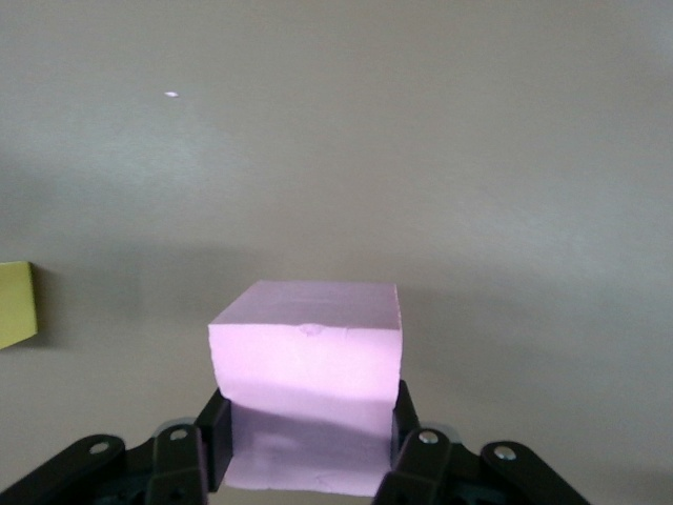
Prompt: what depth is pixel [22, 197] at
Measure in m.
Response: 0.33 m

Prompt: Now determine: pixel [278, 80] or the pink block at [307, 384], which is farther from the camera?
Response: pixel [278, 80]

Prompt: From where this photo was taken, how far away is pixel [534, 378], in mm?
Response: 361 mm

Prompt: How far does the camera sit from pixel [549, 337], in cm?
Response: 36 cm

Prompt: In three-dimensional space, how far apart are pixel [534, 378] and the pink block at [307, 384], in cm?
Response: 30 cm

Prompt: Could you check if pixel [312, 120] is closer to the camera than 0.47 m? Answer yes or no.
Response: yes

